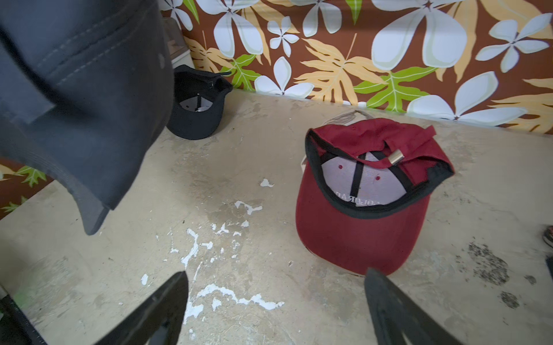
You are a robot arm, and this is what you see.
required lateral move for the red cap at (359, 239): right
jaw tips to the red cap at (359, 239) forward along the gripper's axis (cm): 15.3
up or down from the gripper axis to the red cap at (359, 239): down
